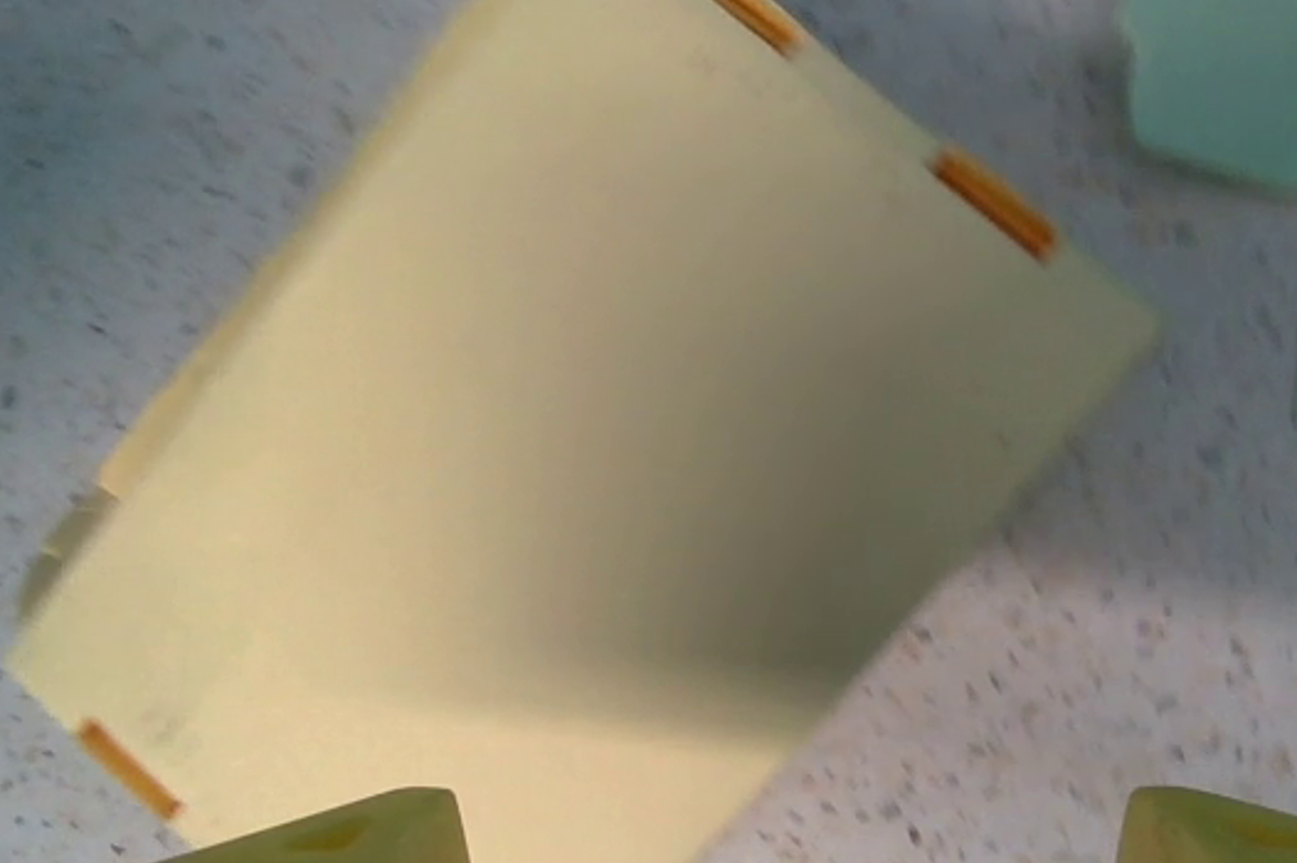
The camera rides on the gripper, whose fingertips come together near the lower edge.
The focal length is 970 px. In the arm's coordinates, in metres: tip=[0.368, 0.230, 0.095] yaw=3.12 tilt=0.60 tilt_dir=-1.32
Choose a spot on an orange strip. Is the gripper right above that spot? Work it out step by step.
Orange strip: pixel (955, 171)
Where the gripper would land: (872, 721)
Error right in the picture ≈ 0.017 m
Error up in the picture ≈ 0.079 m
Picture right, in the arm's axes = (cos(yaw), sin(yaw)) = (cos(3.12), sin(3.12)) = (-1.000, 0.022)
Picture up, in the arm's axes = (-sin(yaw), cos(yaw)) = (-0.022, -1.000)
Move = error right × picture right + error up × picture up = 0.017 × (-1.000, 0.022) + 0.079 × (-0.022, -1.000) = (-0.019, -0.079) m
Goal = tip + move = (0.368, 0.230) + (-0.019, -0.079) = (0.349, 0.151) m
Distance to move = √((-0.019)² + (-0.079)²) = 0.081 m
Lined up (within 0.02 m)? 0.081 ≥ 0.02, so no
